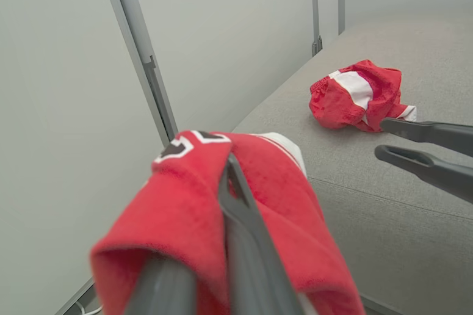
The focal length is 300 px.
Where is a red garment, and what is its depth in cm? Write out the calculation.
Pixel: (356, 96)
Edge pixels: (313, 114), (399, 87)
Span in pixels = √((399 − 313)² + (114 − 87)²) = 90 px
Physical span ≈ 14.5 cm
Distance from the camera = focal length × physical span ÷ span in pixels = 300 × 14.5 ÷ 90 = 48.3 cm
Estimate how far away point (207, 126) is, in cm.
101.1
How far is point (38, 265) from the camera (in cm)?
63.7
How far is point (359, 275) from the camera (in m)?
0.499
